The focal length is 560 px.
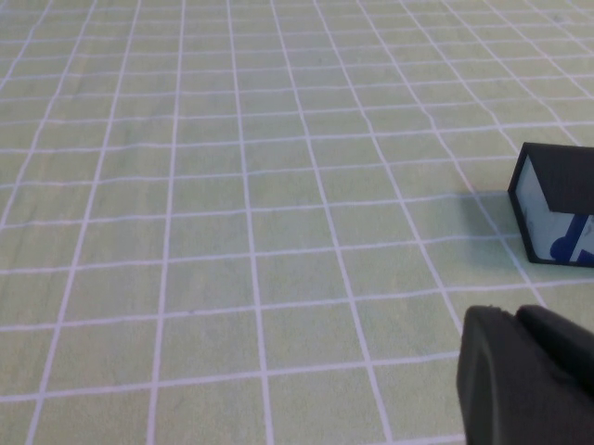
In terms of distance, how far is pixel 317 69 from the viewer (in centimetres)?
49.3

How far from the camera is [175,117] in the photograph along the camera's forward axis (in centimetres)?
42.8

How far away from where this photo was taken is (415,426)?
23.4cm

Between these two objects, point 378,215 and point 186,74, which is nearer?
point 378,215

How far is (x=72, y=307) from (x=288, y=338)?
109 millimetres

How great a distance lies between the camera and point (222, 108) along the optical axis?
17.34 inches

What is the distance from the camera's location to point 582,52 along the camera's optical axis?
0.528 m

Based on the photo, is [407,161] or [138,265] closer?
[138,265]

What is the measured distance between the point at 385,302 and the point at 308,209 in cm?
8.5

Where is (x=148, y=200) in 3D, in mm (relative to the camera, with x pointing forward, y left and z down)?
(349, 91, -19)

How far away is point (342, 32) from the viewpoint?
55.8 cm

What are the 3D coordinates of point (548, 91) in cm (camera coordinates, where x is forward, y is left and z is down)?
(46.6, -20.9, -11.5)

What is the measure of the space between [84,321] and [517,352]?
0.759 feet

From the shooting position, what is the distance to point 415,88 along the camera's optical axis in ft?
1.534

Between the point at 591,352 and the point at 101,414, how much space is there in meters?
0.202

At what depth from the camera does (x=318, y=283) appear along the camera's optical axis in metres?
0.296

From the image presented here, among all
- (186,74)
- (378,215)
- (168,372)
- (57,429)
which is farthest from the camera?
(186,74)

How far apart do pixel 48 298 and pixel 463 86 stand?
360mm

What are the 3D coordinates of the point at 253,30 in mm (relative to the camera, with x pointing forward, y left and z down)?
(559, 40, -200)

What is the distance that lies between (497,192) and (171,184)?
0.685ft

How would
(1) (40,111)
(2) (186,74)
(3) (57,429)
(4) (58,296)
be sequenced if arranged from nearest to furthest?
(3) (57,429), (4) (58,296), (1) (40,111), (2) (186,74)

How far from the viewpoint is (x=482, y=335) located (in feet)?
0.323

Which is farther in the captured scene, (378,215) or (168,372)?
(378,215)
